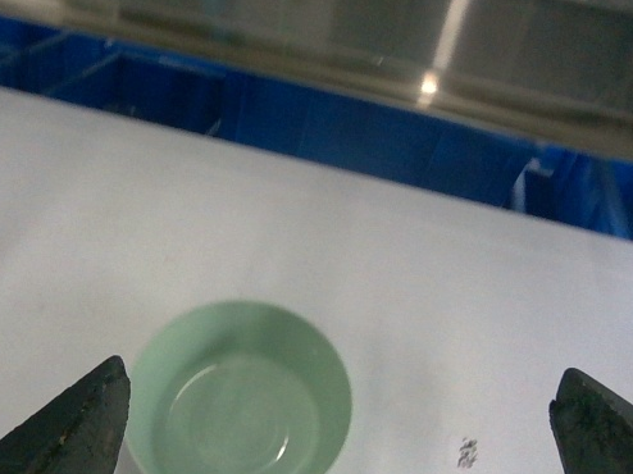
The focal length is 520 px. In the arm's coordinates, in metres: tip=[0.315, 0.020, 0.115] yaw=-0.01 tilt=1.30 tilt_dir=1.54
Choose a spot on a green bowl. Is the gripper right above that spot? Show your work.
Green bowl: at (238, 406)
Where the gripper would land: below the picture
Offset right in the picture ≈ -0.026 m
Offset up in the picture ≈ 0.104 m
Picture right, in the arm's axes = (cos(yaw), sin(yaw)) = (cos(-0.01), sin(-0.01)) = (1.000, -0.010)
Picture up, in the arm's axes = (-sin(yaw), cos(yaw)) = (0.010, 1.000)
Move = offset right · picture right + offset up · picture up = -0.026 · (1.000, -0.010) + 0.104 · (0.010, 1.000) = (-0.025, 0.104) m
Goal = tip + move = (0.315, 0.020) + (-0.025, 0.104) = (0.290, 0.124) m
Length of the move = √((-0.025)² + 0.104²) = 0.107 m
Lined up (within 0.02 m)? 0.107 ≥ 0.02, so no
